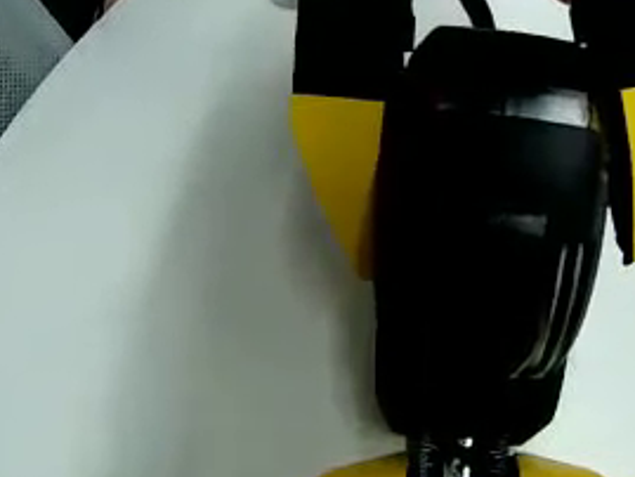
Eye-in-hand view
> I wonder if pixel (296, 291) is further away from the camera than pixel (376, 272). (Y/N)
Y
> Please give distance of pixel (565, 341) from pixel (619, 345). Answer in centimeters. No need to be exact.
6 cm
> Is pixel (145, 199) further away from the camera than pixel (619, 345)? (Y/N)
Y
> Compare the depth of pixel (610, 315) and pixel (565, 341); which is closer to the camera?
pixel (565, 341)
> Where along the depth axis is pixel (312, 416), counting from the camera? Answer in centimeters. No need to be exact.
14 cm
